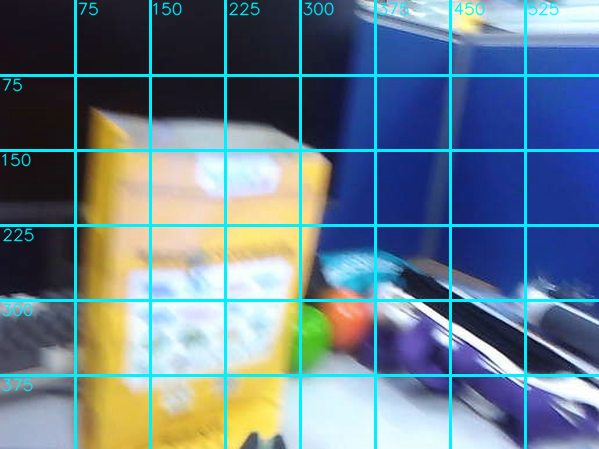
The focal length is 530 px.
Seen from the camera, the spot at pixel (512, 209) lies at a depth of 89.3 cm.
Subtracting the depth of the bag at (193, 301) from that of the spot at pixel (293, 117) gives 28.6 cm.
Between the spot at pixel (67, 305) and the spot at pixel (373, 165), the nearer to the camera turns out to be the spot at pixel (67, 305).
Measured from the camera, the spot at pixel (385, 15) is 84.1 cm away.
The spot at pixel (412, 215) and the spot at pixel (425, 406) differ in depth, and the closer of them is the spot at pixel (425, 406).
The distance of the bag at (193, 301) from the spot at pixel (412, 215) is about 71.8 cm.
